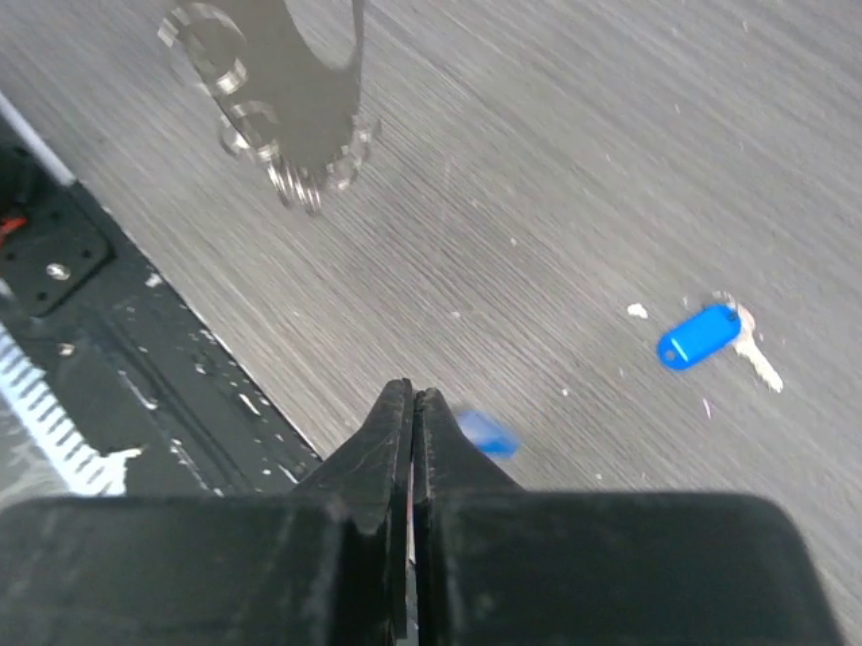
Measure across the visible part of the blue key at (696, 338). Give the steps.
True size ≈ 4.8 cm
Edge pixels: (663, 361), (736, 313)
Size in the image = √((736 − 663)² + (361 − 313)²) = 87 px
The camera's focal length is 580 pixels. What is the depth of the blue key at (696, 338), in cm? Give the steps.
Depth = focal length × true size ÷ size in the image = 580 × 4.8 ÷ 87 = 32.0 cm
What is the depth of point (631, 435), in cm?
32.3
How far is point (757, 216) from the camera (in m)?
0.338
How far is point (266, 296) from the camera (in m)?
0.369
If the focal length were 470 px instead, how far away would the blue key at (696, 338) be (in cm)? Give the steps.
Depth = focal length × true size ÷ size in the image = 470 × 4.8 ÷ 87 = 25.9 cm
